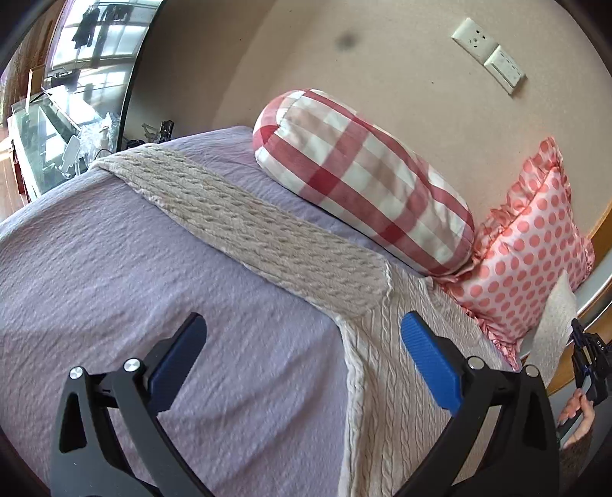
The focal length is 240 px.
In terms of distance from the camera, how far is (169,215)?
196 mm

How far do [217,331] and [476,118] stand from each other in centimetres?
54.5

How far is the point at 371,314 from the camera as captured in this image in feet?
0.821

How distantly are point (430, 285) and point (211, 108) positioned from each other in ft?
2.056

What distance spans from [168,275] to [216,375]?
0.085 m

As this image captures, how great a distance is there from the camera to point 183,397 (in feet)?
0.368

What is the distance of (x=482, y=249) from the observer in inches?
14.90

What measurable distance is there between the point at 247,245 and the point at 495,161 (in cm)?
51.1

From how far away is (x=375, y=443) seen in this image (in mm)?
143

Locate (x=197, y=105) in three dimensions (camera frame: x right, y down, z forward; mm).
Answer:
(-277, -375, 478)

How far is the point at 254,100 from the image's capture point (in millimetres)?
445

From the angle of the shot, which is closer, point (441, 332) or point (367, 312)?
point (367, 312)

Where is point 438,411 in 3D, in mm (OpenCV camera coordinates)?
(160, 194, 198)

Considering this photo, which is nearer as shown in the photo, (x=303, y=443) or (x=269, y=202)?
(x=303, y=443)

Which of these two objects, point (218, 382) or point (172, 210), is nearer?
point (218, 382)

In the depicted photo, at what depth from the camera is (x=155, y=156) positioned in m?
0.229

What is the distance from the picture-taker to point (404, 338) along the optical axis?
0.102m

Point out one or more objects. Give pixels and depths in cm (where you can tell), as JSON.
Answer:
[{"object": "bumpy purple bedspread", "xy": [115, 275], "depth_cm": 13.4}, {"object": "frilly pink dotted cushion", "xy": [536, 248]}, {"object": "cream sweater", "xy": [386, 413], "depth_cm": 17.0}, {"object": "round checked pillow", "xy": [363, 183], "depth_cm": 30.3}]
